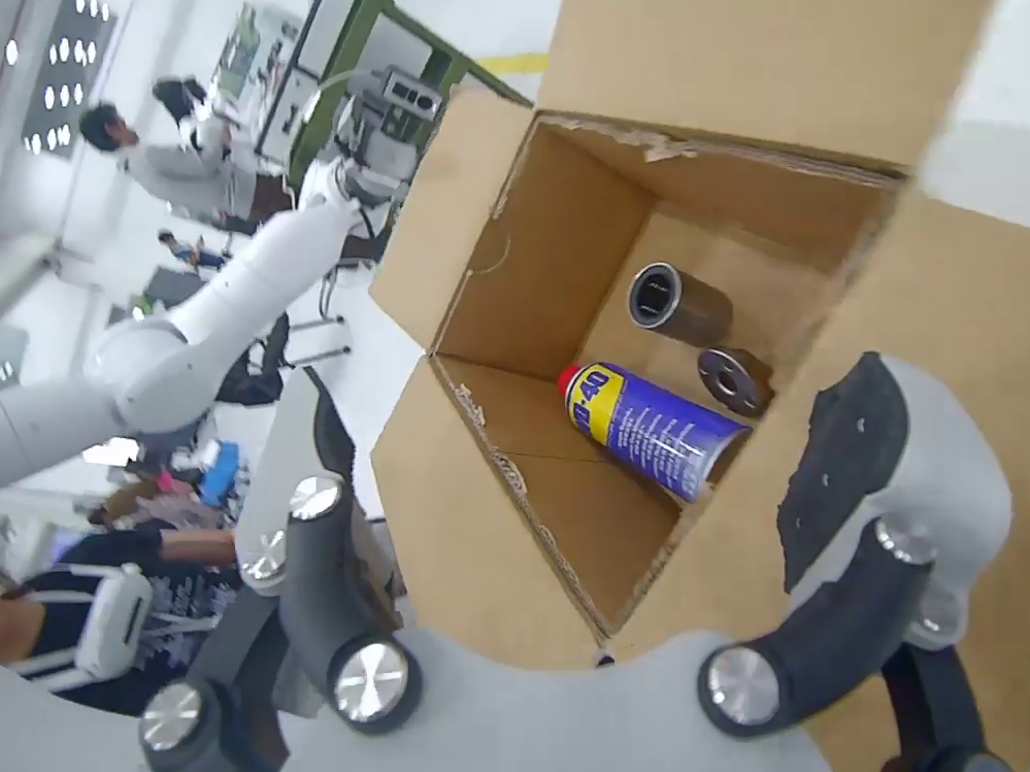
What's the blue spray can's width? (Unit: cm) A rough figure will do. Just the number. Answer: 6
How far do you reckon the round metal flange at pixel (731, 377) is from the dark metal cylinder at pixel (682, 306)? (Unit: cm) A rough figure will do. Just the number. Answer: 6
